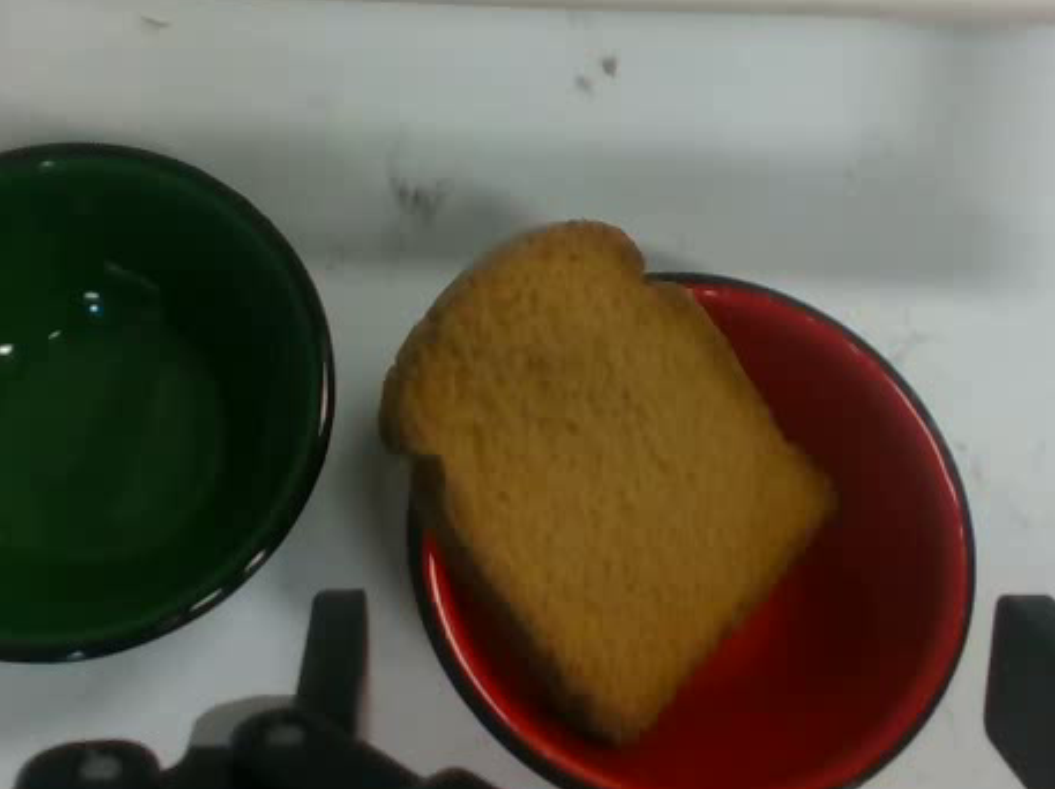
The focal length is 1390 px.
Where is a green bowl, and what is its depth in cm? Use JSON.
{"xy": [58, 397], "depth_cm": 45.5}
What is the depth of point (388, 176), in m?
0.491
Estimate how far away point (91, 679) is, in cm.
43.5
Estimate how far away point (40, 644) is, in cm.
38.4
